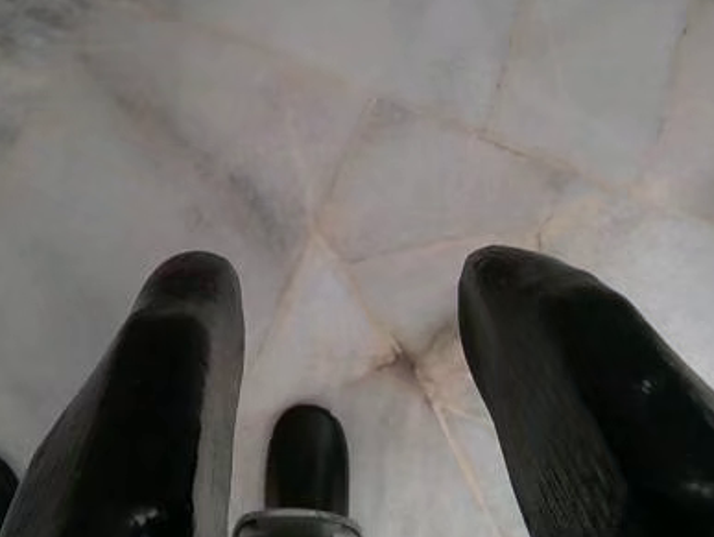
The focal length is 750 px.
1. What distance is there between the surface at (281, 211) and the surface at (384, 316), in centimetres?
13.5 centimetres.
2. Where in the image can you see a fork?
No fork in view.
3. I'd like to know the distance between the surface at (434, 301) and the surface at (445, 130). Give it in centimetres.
16.1 centimetres.
